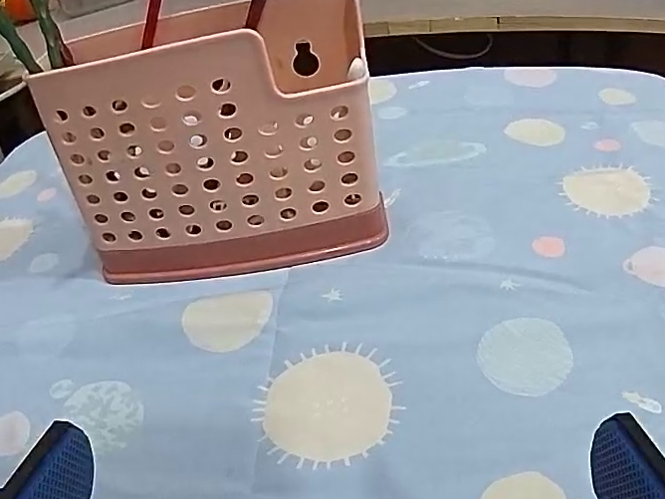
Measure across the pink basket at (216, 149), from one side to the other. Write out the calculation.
Actual size ≈ 15.9 cm
Edge pixels: (188, 12), (234, 273)
Size in the image = √((234 − 188)² + (273 − 12)²) = 265 px
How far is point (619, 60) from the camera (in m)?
0.70
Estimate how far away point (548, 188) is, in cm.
39.6
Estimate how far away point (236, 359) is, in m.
0.31
